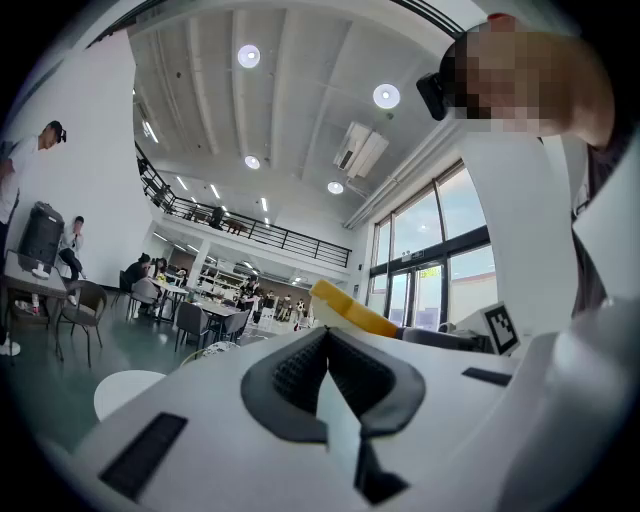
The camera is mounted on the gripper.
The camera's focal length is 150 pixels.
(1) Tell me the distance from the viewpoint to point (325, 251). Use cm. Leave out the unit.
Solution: 584.8
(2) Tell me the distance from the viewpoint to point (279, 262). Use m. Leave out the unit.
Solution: 5.049
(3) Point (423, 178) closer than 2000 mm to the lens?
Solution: no
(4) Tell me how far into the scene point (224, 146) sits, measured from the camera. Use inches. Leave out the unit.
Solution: 190.7
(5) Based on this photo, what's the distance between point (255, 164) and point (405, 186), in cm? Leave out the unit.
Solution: 455.5
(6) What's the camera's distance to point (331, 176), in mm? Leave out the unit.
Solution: 5394
